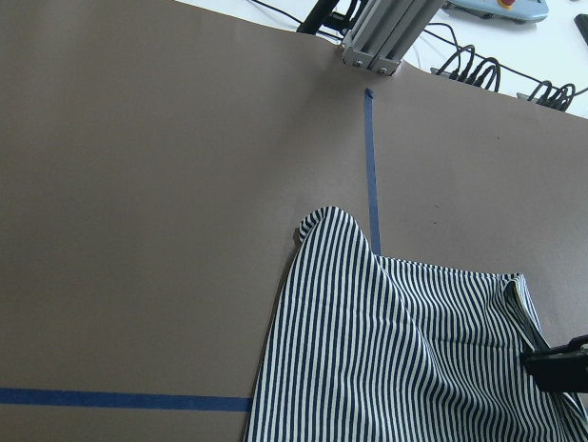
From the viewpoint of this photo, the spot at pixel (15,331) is 31.3cm away.
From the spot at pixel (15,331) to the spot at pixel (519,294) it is 44.5cm.
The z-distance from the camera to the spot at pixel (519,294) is 44.6cm.
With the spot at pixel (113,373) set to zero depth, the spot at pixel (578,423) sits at 9.6cm.
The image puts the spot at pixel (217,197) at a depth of 40.5cm.
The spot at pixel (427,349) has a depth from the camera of 40.1cm.
